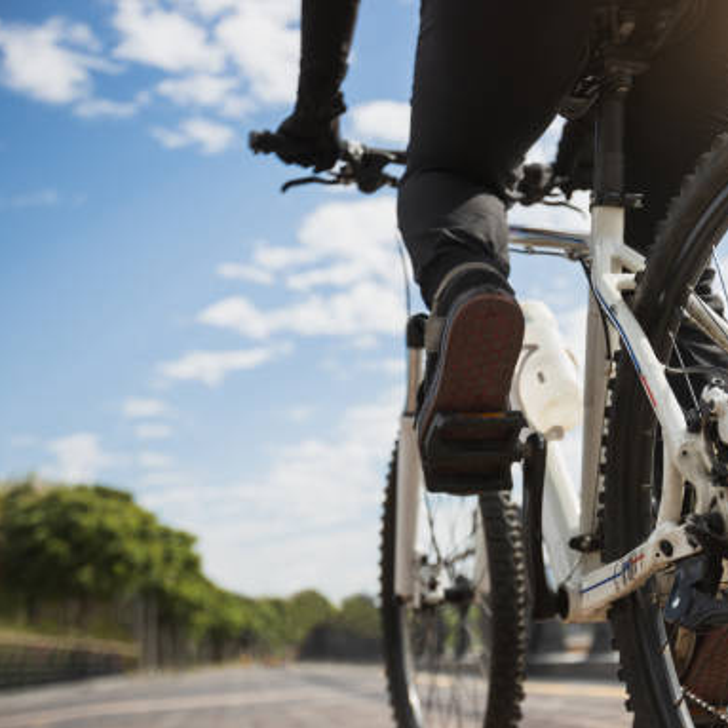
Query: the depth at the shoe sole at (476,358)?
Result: 1.53m
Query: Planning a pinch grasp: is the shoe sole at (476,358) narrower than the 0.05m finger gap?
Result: no
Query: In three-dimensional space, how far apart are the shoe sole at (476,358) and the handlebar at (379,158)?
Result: 0.76m
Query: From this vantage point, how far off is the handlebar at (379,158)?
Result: 2.19m
